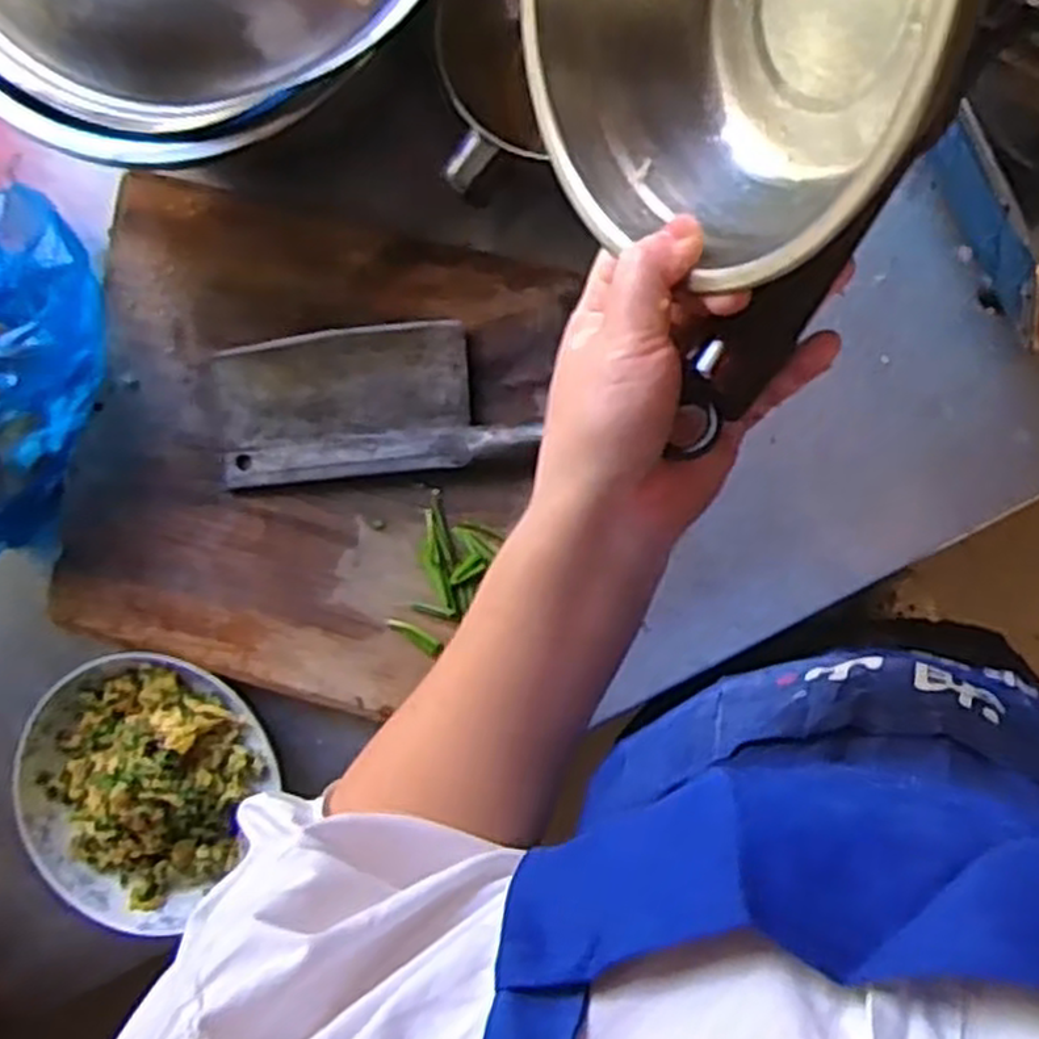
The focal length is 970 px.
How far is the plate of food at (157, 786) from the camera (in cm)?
67.9
